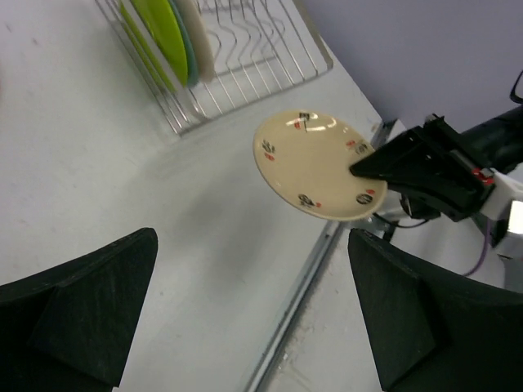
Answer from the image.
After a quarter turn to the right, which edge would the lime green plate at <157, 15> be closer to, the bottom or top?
top
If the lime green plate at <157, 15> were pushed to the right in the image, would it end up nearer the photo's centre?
yes
